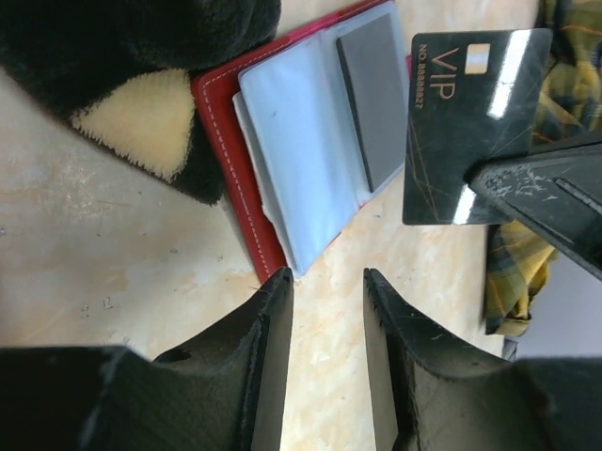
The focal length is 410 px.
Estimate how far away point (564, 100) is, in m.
0.481
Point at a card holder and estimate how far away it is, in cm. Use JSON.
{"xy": [294, 91], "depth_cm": 17.3}
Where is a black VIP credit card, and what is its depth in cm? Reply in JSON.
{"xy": [477, 74], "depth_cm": 16.4}
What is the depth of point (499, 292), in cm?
47.5
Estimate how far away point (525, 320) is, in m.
0.495
